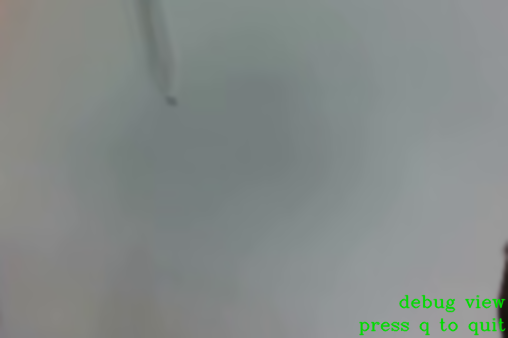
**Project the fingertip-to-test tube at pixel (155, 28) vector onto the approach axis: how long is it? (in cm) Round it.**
about 40 cm

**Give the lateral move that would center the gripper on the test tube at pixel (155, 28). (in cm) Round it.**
left: 6 cm

